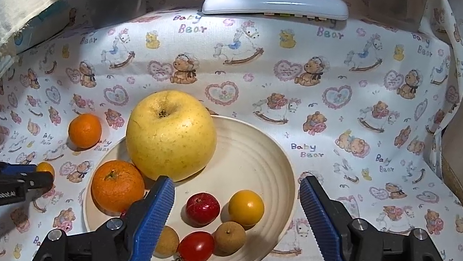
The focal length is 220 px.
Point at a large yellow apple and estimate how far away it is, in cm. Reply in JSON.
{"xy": [171, 135], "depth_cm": 17.0}
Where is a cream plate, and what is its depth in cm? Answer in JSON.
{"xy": [248, 159], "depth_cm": 23.4}
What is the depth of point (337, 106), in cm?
24.8
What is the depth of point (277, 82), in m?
0.23
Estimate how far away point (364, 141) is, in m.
0.26
